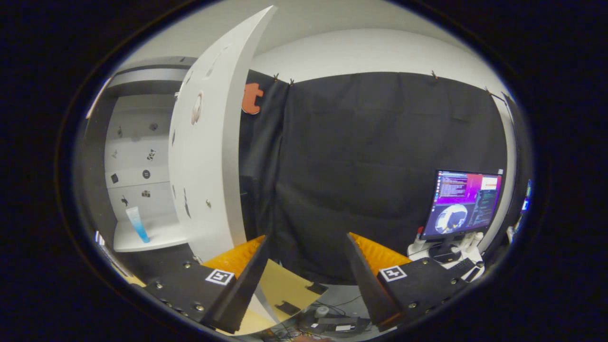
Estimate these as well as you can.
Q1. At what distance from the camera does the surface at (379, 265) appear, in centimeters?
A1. around 8.4 cm

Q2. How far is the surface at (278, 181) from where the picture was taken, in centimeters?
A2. around 121.5 cm

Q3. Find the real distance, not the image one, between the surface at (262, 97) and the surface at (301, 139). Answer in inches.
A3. around 19.7 in

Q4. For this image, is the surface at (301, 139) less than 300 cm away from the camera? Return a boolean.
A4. true

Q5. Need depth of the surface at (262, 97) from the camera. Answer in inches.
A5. around 39.5 in

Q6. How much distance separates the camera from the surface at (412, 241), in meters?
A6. around 0.756 m

